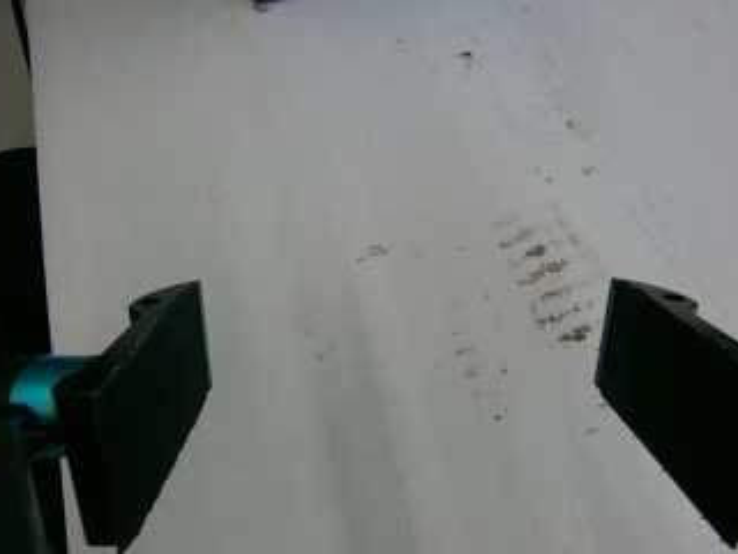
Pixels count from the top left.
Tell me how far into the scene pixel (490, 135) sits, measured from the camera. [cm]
approximately 28.3 cm
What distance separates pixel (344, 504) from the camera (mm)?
approximately 207 mm
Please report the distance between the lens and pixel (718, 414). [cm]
approximately 7.5 cm
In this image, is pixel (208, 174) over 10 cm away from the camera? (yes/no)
yes
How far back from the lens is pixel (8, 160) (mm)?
approximately 395 mm
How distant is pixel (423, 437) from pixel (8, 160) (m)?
approximately 0.400 m
